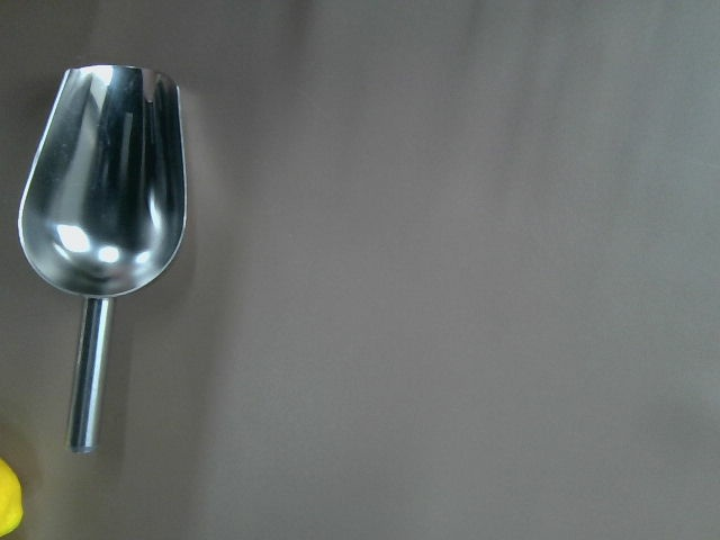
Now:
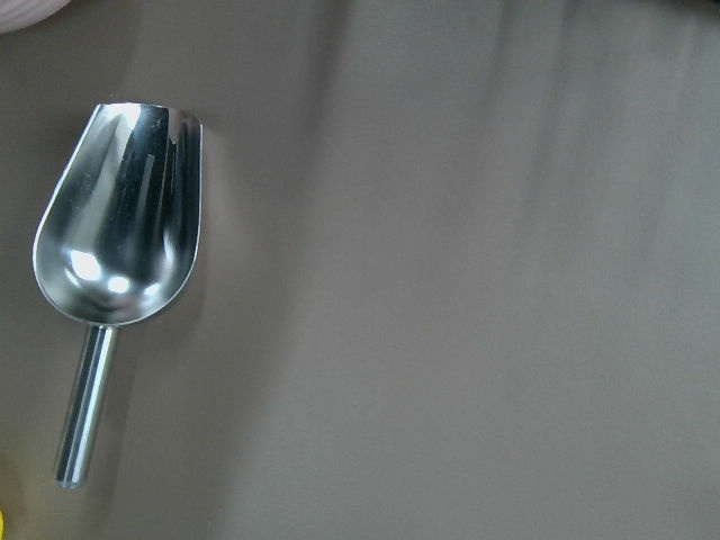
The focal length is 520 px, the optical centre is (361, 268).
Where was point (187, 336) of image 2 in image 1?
[181, 300]
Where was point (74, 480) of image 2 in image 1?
[87, 445]
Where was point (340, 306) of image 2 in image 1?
[330, 261]
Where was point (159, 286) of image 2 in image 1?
[149, 253]
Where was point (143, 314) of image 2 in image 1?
[137, 283]
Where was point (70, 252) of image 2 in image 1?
[56, 225]
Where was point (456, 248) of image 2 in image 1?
[441, 197]
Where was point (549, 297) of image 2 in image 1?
[532, 240]
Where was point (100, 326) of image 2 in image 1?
[96, 298]
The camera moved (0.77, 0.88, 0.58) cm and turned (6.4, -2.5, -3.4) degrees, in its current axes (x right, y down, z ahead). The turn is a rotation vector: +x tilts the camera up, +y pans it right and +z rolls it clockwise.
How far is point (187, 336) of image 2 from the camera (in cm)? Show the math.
In image 1: (181, 300)
Lens distortion: small
Without the rotation = (181, 300) rotated by (-6.4, 2.5, 3.4) degrees = (201, 348)
Shift in x = 201 - 187 = 14 px
Pixels from centre = 201 - 361 = -160 px
Depth = (focal length * move right - pixels from centre * move ahead) / shift = (520 * 0.77 - (-160) * 0.58) / 14 = (400.4 - (-92.8)) / 14 = 493.2 / 14 = 35.2 cm
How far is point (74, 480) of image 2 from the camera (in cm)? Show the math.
In image 1: (87, 445)
Lens distortion: small
Without the rotation = (87, 445) rotated by (-6.4, 2.5, 3.4) degrees = (92, 491)
Shift in x = 92 - 74 = 18 px
Pixels from centre = 92 - 361 = -269 px
Depth = (focal length * move right - pixels from centre * move ahead) / shift = (520 * 0.77 - (-269) * 0.58) / 18 = (400.4 - (-156.02)) / 18 = 556.42 / 18 = 30.9 cm
